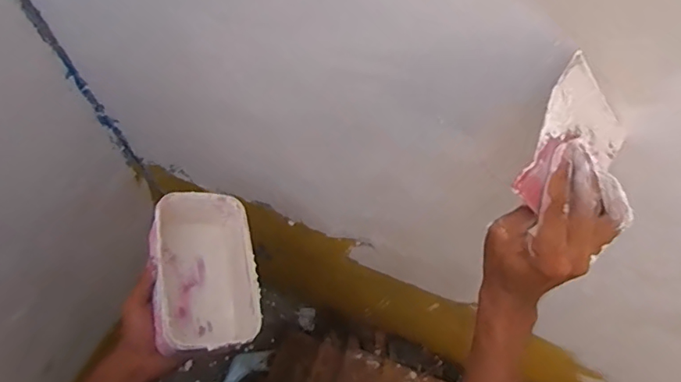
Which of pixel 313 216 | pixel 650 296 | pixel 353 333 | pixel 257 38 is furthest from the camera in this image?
pixel 353 333

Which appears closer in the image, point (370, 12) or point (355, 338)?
point (370, 12)

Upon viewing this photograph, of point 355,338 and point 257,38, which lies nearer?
point 257,38

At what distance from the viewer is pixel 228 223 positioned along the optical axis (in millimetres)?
698

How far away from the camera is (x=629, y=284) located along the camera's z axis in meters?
0.682

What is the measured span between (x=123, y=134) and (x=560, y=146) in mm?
696

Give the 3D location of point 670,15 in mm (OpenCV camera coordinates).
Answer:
(209, -111, 329)

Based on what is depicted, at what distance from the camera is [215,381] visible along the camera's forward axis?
1485 mm

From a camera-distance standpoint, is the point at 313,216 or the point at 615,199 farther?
the point at 313,216

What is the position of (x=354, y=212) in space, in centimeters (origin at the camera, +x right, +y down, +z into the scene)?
(2.2, 3.4, 82.1)

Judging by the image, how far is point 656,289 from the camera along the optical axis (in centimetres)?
67.8

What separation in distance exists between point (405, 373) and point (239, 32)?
1230 mm

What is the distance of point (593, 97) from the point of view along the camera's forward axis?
1.284 feet

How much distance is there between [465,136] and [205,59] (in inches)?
11.51

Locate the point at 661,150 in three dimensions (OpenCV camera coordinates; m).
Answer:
(0.267, -0.034, 0.433)

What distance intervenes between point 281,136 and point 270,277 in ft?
3.101

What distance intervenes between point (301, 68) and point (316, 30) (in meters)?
0.063

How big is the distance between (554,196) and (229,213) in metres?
0.426

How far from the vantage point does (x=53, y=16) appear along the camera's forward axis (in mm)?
611

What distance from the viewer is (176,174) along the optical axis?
956 millimetres

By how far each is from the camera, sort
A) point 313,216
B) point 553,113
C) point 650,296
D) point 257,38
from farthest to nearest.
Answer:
point 313,216, point 650,296, point 257,38, point 553,113

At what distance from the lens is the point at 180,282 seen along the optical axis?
643 millimetres

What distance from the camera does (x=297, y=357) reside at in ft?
4.734
